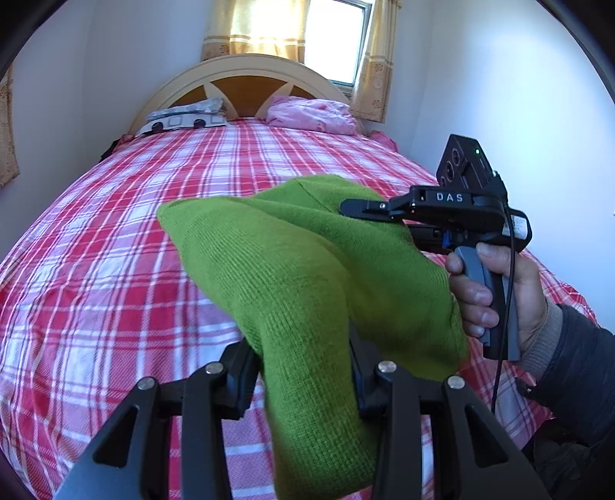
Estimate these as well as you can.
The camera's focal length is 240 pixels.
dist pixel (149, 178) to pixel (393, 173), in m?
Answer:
That's roughly 0.761 metres.
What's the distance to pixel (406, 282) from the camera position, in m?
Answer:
Roughly 0.155 metres from the viewpoint.
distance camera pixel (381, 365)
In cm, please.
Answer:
7.7 centimetres from the camera.
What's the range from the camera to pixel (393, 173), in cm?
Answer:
It's about 73.0 centimetres away.
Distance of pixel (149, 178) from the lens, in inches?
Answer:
Roughly 19.8 inches.
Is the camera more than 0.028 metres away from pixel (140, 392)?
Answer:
yes
